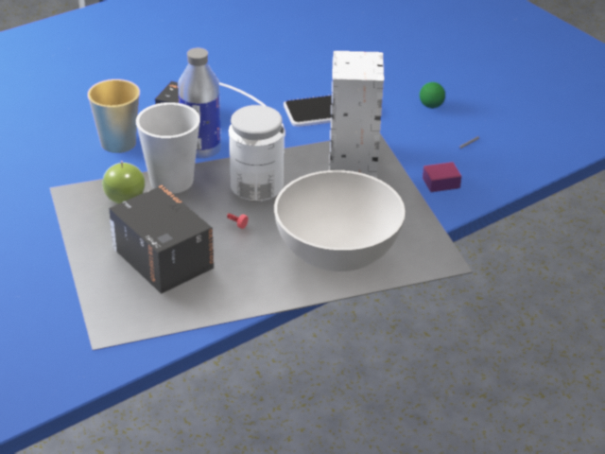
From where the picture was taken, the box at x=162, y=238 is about 153cm away.
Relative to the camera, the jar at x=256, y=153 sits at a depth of 166cm.
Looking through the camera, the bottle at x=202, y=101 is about 174cm away.
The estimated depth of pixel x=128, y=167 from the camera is 168cm.
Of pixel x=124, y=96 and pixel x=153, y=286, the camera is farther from pixel x=124, y=96.
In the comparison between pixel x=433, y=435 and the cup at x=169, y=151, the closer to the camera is the cup at x=169, y=151.
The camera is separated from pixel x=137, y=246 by 156cm.
